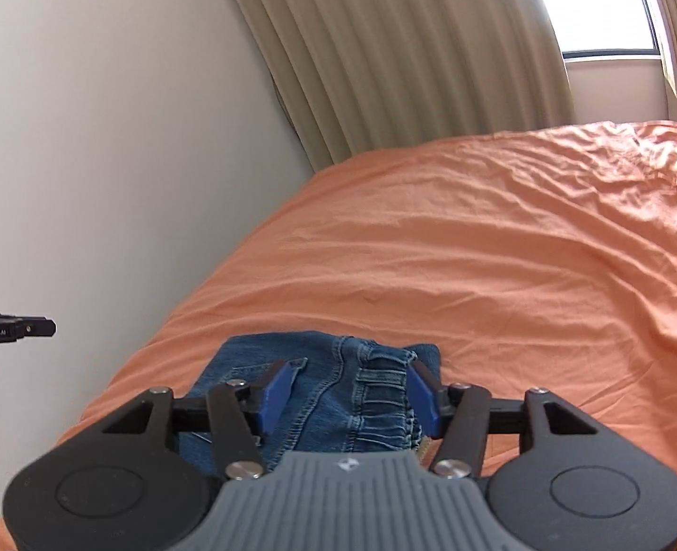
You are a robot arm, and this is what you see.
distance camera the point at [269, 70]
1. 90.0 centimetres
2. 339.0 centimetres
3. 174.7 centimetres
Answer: 3
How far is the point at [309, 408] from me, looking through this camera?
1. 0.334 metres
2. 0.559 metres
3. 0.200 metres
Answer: 1
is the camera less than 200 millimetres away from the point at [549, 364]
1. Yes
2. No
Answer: 2
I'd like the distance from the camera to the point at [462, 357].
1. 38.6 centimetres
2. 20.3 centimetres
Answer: 1
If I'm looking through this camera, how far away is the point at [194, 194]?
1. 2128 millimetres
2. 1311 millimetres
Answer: 2
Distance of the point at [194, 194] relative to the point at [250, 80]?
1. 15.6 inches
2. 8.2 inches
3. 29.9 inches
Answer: 3
